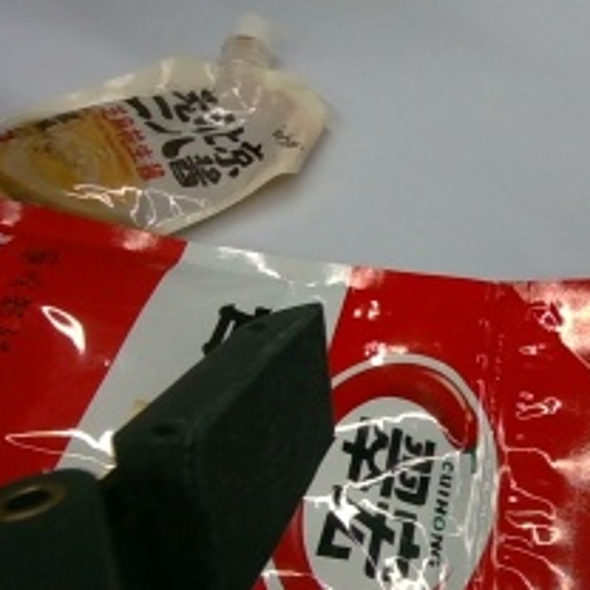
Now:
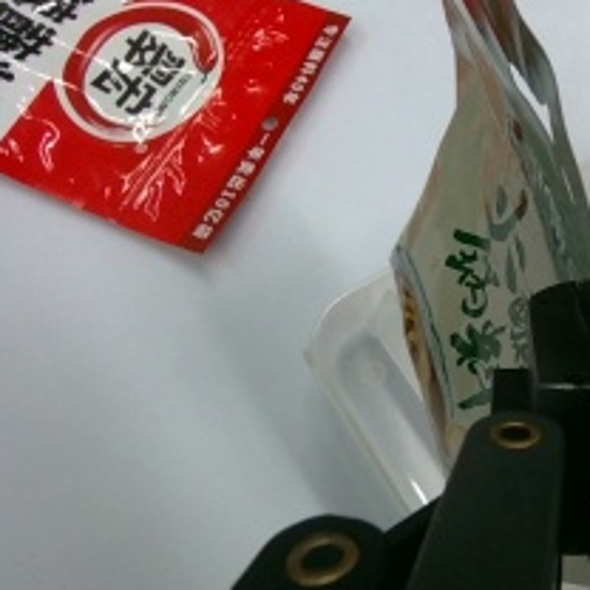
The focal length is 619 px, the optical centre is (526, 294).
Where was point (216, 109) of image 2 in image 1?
[518, 509]
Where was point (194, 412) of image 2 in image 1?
out of view
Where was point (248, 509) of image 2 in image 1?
out of view
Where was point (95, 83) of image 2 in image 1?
[322, 548]
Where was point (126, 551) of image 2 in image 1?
out of view
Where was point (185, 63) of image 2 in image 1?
[436, 447]
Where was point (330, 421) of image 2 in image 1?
out of view
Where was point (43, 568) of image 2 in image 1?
out of view
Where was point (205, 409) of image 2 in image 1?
out of view
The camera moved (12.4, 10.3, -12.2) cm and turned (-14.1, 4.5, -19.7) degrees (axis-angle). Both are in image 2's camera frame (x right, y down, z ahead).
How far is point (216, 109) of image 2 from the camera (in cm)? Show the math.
In image 1: (518, 509)
Lens distortion: small
Without the rotation = (518, 509) rotated by (14.1, -4.5, 19.7) degrees = (428, 330)
Disparity in y = 330 - 109 = 221 px
Pixels from centre = 330 - 294 = 36 px
Depth = (focal length · move down - pixels from centre · move ahead) / disparity = (619 · 10.3 - 36 · (-12.2)) / 221 = (6375.7 - (-439.2)) / 221 = 6814.9 / 221 = 30.8 cm
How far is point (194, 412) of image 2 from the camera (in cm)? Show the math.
In image 1: out of view, so can't triangulate
Estimated depth ≈ 26.4 cm
